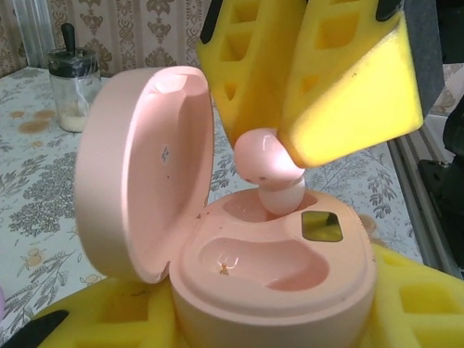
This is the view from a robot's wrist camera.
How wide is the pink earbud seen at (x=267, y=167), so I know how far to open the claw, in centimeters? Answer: 1.1 centimeters
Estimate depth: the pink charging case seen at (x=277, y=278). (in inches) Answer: 2.6 inches
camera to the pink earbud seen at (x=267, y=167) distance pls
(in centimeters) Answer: 8.1 centimeters
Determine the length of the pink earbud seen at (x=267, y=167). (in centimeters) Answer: 2.2 centimeters
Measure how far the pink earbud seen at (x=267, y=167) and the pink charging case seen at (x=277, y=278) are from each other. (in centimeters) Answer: 2.4 centimeters
